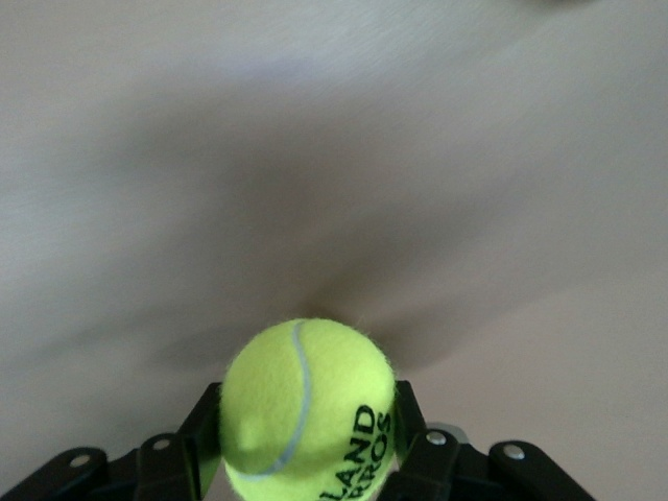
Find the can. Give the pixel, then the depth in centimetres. I'd need a view that shows the can, and this one doesn't.
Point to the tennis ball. <305, 410>
